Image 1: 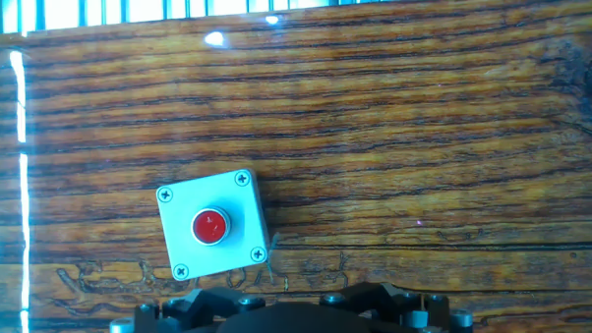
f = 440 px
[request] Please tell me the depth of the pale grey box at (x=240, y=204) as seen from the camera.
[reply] 0.330 m
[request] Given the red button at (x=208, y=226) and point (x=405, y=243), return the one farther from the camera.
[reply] point (x=405, y=243)
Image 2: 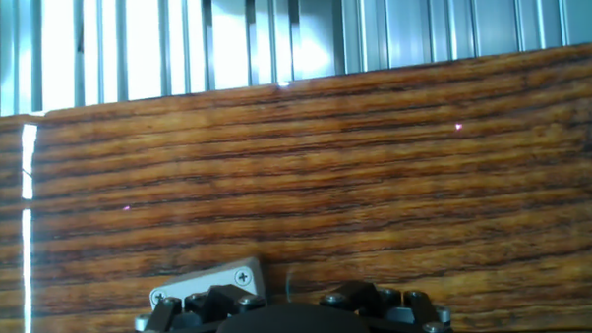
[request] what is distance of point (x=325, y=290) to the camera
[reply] 0.376 m
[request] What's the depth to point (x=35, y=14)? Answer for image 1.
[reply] 0.411 m
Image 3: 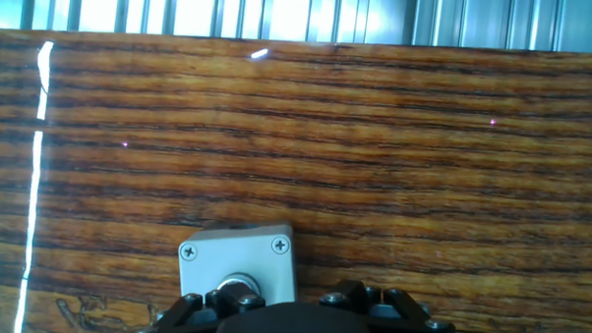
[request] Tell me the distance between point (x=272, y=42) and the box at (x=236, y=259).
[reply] 0.179 m
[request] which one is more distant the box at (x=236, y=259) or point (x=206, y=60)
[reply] point (x=206, y=60)
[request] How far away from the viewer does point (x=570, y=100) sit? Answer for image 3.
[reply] 0.353 m
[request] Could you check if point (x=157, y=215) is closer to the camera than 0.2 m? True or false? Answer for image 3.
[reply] false
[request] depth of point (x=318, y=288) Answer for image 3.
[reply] 0.362 m
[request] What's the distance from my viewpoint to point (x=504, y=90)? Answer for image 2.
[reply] 0.378 m
